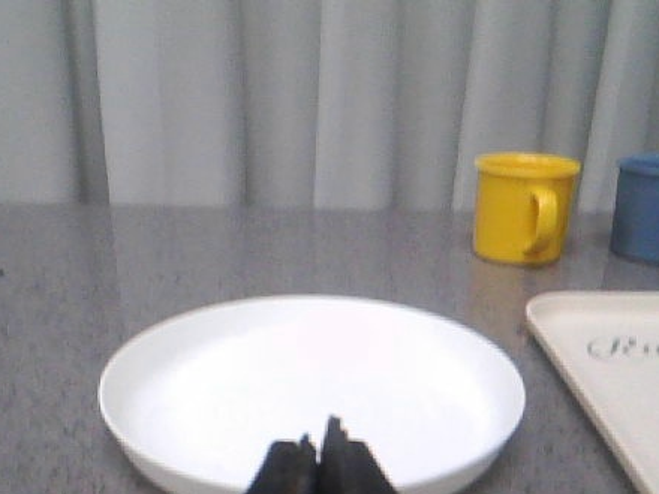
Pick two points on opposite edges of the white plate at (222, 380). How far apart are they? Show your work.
True size ≈ 17.4 cm
Opposite edges: (101, 405), (523, 399)
Apparent size = sqrt((523 - 101)^2 + (405 - 399)^2) = 422 px
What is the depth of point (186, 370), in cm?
36.7
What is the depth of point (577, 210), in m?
0.728
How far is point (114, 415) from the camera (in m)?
0.299
